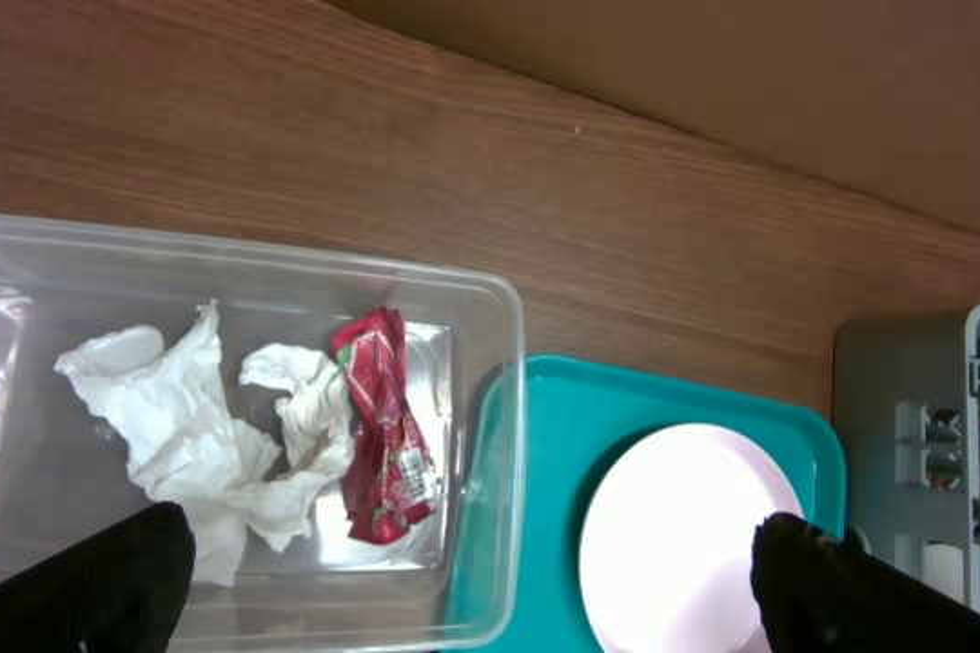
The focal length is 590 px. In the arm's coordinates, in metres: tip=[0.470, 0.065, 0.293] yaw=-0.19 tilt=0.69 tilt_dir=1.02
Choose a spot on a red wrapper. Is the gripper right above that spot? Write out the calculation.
Red wrapper: pixel (387, 483)
Spot straight below the gripper: (347, 461)
Error right in the picture ≈ 0.023 m
Error up in the picture ≈ -0.013 m
Picture right, in the arm's axes = (cos(yaw), sin(yaw)) = (cos(-0.19), sin(-0.19)) = (0.982, -0.189)
Picture up, in the arm's axes = (-sin(yaw), cos(yaw)) = (0.189, 0.982)
Move = error right × picture right + error up × picture up = 0.023 × (0.982, -0.189) + (-0.013) × (0.189, 0.982) = (0.020, -0.017) m
Goal = tip + move = (0.470, 0.065) + (0.020, -0.017) = (0.490, 0.048) m
Length of the move = √(0.020² + (-0.017)²) = 0.026 m
Lined up (within 0.02 m)? 0.026 ≥ 0.02, so no
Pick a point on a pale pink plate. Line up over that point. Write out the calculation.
Pale pink plate: pixel (694, 488)
Spot straight below the gripper: (347, 461)
Error right in the picture ≈ 0.251 m
Error up in the picture ≈ -0.021 m
Picture right, in the arm's axes = (cos(yaw), sin(yaw)) = (cos(-0.19), sin(-0.19)) = (0.982, -0.189)
Picture up, in the arm's axes = (-sin(yaw), cos(yaw)) = (0.189, 0.982)
Move = error right × picture right + error up × picture up = 0.251 × (0.982, -0.189) + (-0.021) × (0.189, 0.982) = (0.243, -0.068) m
Goal = tip + move = (0.470, 0.065) + (0.243, -0.068) = (0.713, -0.003) m
Length of the move = √(0.243² + (-0.068)²) = 0.252 m
Lined up already (within 0.02 m)? 0.252 ≥ 0.02, so no
